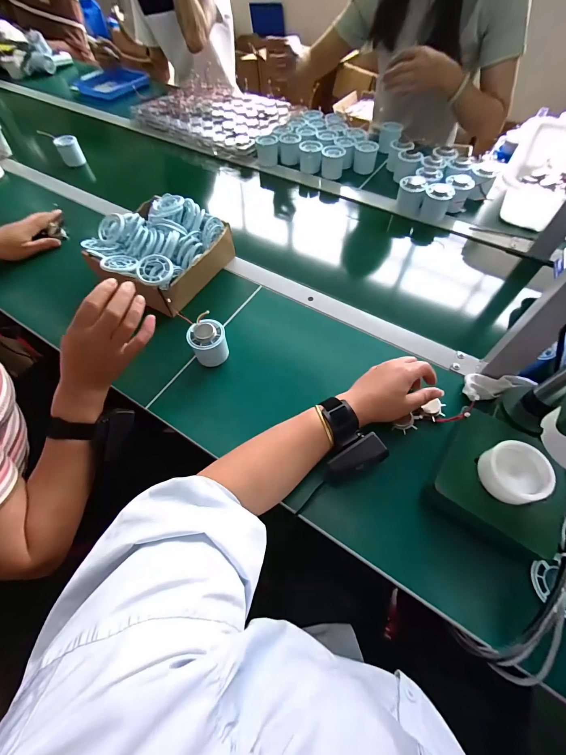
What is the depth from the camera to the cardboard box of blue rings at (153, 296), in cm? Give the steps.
Edge pixels: (105, 216), (211, 279)
True size parallel to the image plane ≈ 22.2 cm
Size in pixels = √((211 - 105)² + (279 - 216)²) = 123 px
Focal length ≈ 310 px
Depth = focal length · true size / size in pixels = 310 · 22.2 / 123 = 56.0 cm
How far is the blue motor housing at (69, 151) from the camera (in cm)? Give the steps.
Edge pixels: (62, 135), (78, 167)
True size parallel to the image plane ≈ 9.7 cm
Size in pixels = √((78 - 62)² + (167 - 135)²) = 36 px
Depth = focal length · true size / size in pixels = 310 · 9.7 / 36 = 83.5 cm
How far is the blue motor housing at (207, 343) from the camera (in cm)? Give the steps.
Edge pixels: (207, 318), (207, 367)
True size parallel to the image plane ≈ 7.5 cm
Size in pixels = 367 - 318 = 49 px
Depth = focal length · true size / size in pixels = 310 · 7.5 / 49 = 47.4 cm
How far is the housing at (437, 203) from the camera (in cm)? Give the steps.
Edge pixels: (442, 182), (432, 223)
True size parallel to the image plane ≈ 8.9 cm
Size in pixels = √((442 - 432)² + (223 - 182)²) = 42 px
Depth = focal length · true size / size in pixels = 310 · 8.9 / 42 = 65.7 cm
